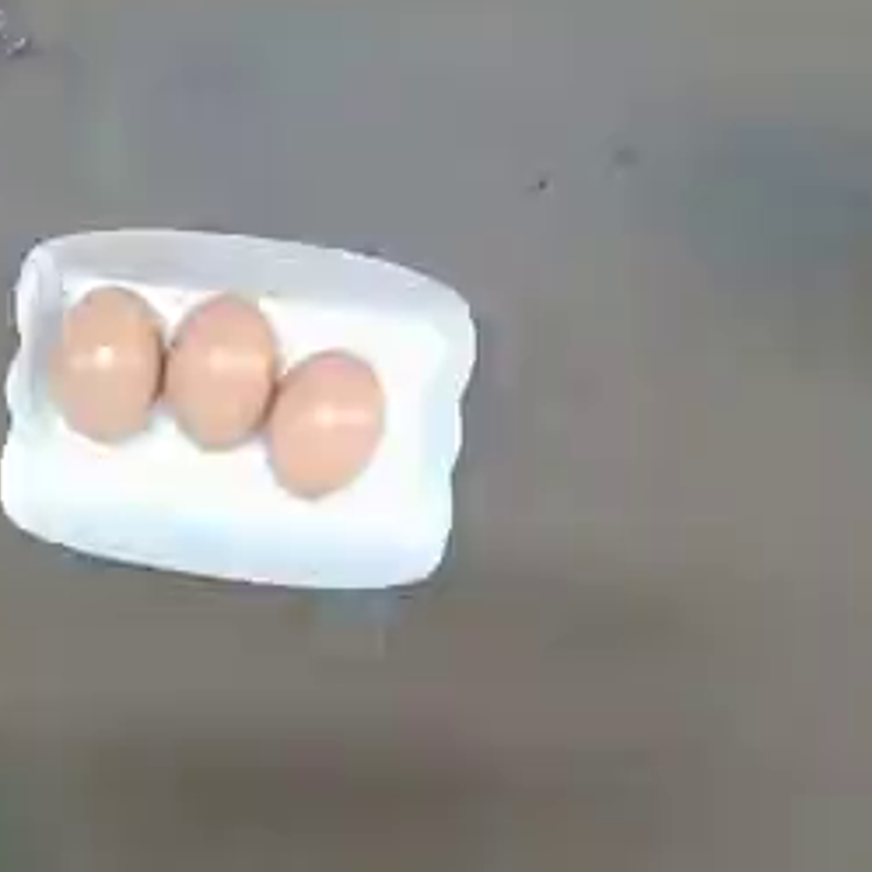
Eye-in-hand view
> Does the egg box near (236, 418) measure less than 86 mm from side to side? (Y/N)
N
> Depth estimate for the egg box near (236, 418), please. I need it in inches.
20.1 in or so.
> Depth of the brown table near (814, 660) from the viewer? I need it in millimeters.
That's 558 mm.
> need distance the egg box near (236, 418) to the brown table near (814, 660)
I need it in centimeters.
Roughly 25.9 cm in a straight line.
